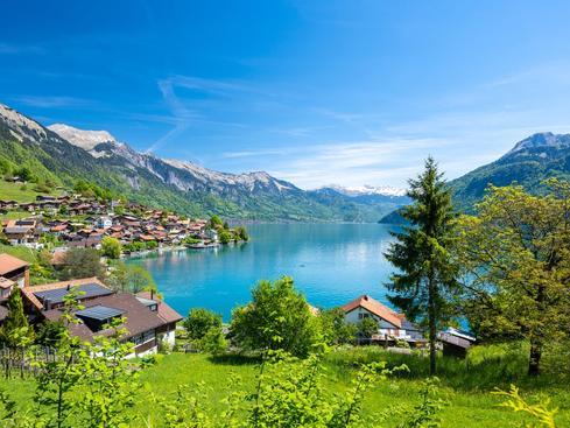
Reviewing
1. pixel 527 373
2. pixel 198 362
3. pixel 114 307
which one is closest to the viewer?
pixel 527 373

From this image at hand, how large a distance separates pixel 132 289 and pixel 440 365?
63.7 metres

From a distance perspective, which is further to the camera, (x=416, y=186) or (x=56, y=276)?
(x=56, y=276)

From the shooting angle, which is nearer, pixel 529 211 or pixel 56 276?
pixel 529 211

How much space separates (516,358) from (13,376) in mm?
26394

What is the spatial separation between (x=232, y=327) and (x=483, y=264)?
21.1 m

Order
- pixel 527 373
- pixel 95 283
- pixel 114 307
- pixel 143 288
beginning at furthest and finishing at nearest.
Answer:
pixel 143 288, pixel 95 283, pixel 114 307, pixel 527 373

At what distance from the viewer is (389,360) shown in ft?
71.4

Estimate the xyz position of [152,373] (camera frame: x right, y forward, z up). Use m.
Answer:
(-7.65, 21.32, -9.19)

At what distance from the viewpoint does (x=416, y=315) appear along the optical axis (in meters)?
21.2

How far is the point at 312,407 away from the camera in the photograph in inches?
206

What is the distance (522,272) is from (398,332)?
4784 cm

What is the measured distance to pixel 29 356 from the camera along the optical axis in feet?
17.8

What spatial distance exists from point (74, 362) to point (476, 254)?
63.6 ft

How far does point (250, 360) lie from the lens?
25.7 metres

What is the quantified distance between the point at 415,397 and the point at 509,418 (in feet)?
11.7

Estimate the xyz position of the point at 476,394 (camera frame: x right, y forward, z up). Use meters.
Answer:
(7.87, 15.80, -7.47)

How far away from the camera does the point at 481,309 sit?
19.3m

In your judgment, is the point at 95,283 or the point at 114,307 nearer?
the point at 114,307

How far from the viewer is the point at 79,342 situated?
5021 millimetres

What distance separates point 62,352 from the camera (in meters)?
4.81

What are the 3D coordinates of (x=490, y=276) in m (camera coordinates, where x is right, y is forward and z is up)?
(10.04, 18.80, -3.09)

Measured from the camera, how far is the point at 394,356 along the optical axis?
22972 mm
